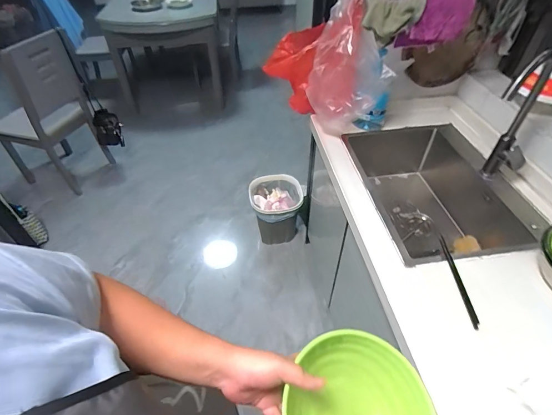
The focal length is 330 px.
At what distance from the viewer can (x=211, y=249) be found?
194.8 centimetres

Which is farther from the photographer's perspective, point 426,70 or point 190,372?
point 426,70

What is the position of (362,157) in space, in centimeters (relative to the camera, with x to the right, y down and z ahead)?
(35.0, -20.2, 131.9)

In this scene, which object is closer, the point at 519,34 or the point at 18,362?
the point at 18,362

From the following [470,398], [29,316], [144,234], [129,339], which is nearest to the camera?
[29,316]

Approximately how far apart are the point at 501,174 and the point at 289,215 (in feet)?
3.027

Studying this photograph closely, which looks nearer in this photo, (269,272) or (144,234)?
(269,272)

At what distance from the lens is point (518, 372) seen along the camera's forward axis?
2.011 feet

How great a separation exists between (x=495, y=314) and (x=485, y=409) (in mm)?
195

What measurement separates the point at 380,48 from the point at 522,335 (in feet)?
2.769

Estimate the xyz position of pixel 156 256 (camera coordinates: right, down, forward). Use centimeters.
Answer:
(-68.6, 28.3, 188.6)

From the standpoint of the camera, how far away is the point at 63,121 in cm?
239.1

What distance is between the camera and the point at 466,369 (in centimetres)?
65.8

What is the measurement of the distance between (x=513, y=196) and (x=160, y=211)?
1933 mm

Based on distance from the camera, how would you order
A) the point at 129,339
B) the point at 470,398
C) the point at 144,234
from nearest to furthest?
the point at 129,339, the point at 470,398, the point at 144,234

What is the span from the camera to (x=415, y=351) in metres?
0.713

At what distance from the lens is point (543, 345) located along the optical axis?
65.2 cm

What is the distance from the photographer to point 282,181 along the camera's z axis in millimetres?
1755

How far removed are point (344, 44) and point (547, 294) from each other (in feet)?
2.779

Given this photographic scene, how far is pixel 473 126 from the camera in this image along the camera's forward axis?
121.3 cm

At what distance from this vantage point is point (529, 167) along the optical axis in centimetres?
98.1

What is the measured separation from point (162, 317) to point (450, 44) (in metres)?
1.138

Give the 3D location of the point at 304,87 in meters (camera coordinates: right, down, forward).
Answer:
(0.103, -0.430, 1.177)
